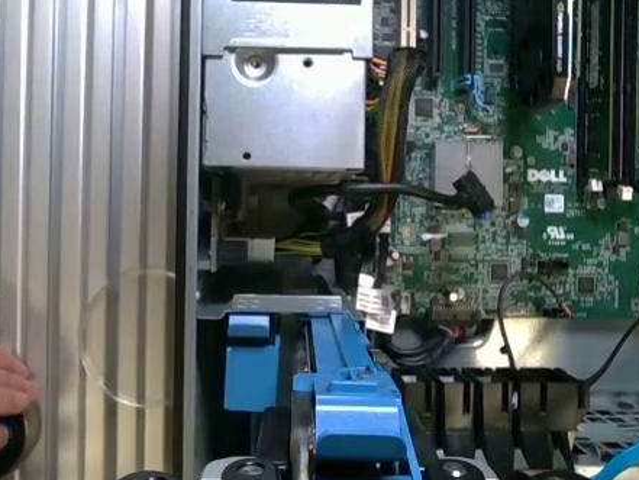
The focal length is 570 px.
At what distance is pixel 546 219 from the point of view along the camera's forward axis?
38.0cm

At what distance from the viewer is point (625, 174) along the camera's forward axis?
1.215 feet

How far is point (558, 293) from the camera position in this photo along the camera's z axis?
1.257ft

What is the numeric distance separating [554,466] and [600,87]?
0.22 metres

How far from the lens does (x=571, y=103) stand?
1.236ft

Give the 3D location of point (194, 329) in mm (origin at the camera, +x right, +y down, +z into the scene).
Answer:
(-48, 34, 217)

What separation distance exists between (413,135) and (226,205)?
6.49 inches

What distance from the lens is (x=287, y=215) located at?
36.3 centimetres

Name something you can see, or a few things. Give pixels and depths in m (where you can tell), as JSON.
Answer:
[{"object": "motherboard", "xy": [560, 147], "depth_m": 0.378}, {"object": "disk", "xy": [354, 424]}]

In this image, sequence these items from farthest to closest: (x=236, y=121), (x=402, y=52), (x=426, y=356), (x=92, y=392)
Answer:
(x=92, y=392) → (x=426, y=356) → (x=402, y=52) → (x=236, y=121)

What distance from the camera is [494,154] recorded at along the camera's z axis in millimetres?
364

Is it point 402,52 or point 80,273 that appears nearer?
point 402,52

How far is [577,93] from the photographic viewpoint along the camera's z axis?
1.235ft

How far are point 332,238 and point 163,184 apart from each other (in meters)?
0.15

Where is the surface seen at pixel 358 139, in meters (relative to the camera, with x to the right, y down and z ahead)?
(0.015, -0.039, 0.221)

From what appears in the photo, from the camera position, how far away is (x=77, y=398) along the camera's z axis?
0.39m

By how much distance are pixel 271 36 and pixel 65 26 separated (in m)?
0.23
